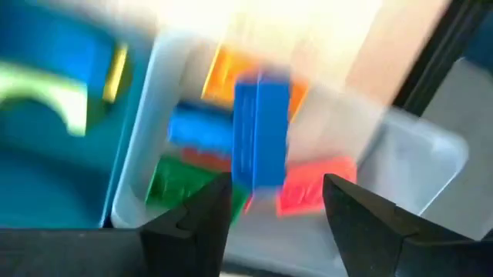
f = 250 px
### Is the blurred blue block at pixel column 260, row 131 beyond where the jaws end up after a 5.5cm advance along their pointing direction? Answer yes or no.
no

